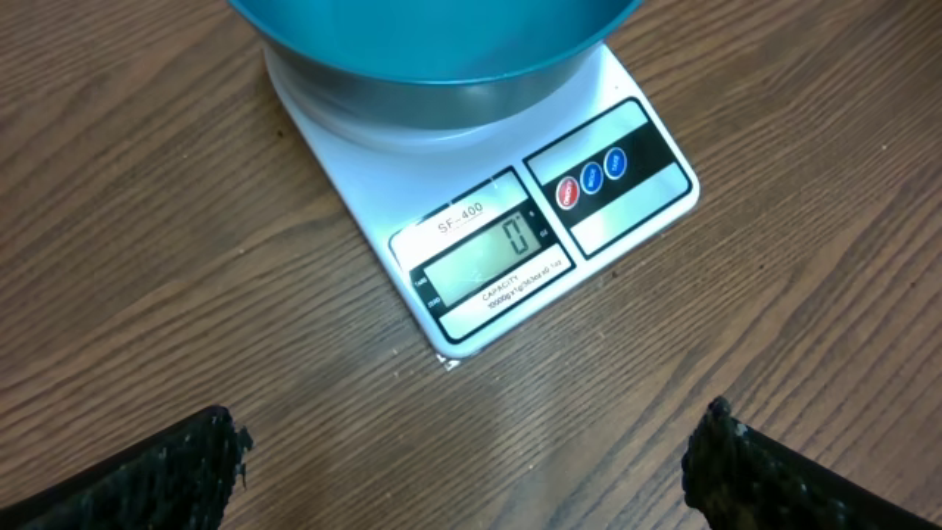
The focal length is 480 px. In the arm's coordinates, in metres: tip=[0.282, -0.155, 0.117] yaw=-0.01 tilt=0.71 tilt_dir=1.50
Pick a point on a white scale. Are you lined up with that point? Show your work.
White scale: pixel (498, 206)
Where the gripper would land if lowered straight down: (454, 410)
Offset right in the image ≈ 0.018 m
Offset up in the image ≈ 0.089 m
Image right, in the arm's axes = (cos(yaw), sin(yaw)) = (cos(-0.01), sin(-0.01)) = (1.000, -0.010)
Image up, in the arm's axes = (-sin(yaw), cos(yaw)) = (0.010, 1.000)
Move = offset right * image right + offset up * image up = 0.018 * (1.000, -0.010) + 0.089 * (0.010, 1.000) = (0.019, 0.089) m
Target = tip + move = (0.282, -0.155) + (0.019, 0.089) = (0.301, -0.066) m
Distance to move = sqrt(0.019^2 + 0.089^2) = 0.091 m
Lined up (within 0.02 m)? 0.091 >= 0.02, so no
